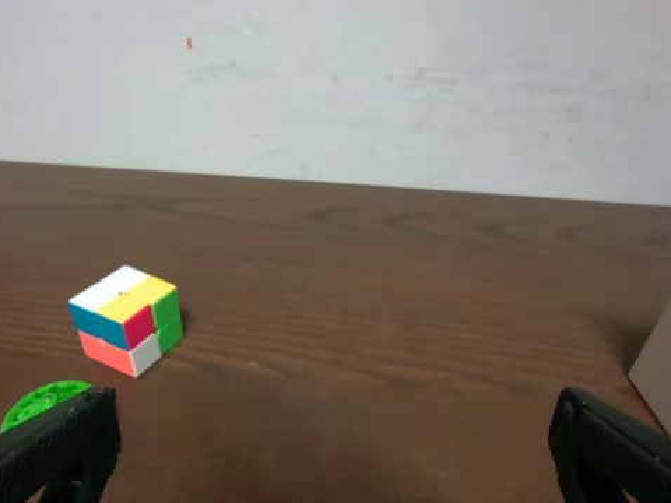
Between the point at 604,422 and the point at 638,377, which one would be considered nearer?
the point at 604,422

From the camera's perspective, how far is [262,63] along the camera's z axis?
53.3cm

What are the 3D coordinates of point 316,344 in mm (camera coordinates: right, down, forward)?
(-15, 72, 350)

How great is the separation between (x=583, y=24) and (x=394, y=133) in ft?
0.770

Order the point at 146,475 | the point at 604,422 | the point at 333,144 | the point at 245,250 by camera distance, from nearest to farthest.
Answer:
the point at 604,422 → the point at 146,475 → the point at 245,250 → the point at 333,144

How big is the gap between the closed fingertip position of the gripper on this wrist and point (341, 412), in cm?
21.4

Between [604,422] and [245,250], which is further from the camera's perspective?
[245,250]

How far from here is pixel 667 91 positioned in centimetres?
53.5

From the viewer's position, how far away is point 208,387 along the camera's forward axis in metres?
0.307

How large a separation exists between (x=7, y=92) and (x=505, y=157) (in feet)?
2.093

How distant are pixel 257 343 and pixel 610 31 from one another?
505mm

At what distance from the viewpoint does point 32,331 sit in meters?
0.340

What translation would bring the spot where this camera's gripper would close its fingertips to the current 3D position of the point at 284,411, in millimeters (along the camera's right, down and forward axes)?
(-31, 70, 199)

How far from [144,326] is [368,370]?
0.519 feet

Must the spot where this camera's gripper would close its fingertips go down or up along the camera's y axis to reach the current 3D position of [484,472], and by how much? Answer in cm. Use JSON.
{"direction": "down", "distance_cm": 9.7}

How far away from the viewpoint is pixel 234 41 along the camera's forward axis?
52.1cm

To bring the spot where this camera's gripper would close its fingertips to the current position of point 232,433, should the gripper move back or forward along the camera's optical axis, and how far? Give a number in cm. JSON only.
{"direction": "forward", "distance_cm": 18.3}

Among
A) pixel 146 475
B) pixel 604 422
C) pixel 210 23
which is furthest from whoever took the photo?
pixel 210 23

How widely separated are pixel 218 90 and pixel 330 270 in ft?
0.919

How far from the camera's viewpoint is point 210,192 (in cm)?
57.0

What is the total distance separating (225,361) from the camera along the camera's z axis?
32.8 cm

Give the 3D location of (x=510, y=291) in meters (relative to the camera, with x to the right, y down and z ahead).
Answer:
(0.163, 0.037, 0.426)

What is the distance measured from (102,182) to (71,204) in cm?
6.7

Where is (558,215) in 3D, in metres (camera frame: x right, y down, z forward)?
(0.278, -0.044, 0.569)

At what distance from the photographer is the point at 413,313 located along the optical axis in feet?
1.279

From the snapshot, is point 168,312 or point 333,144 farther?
point 333,144

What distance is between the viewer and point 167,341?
1.067 ft
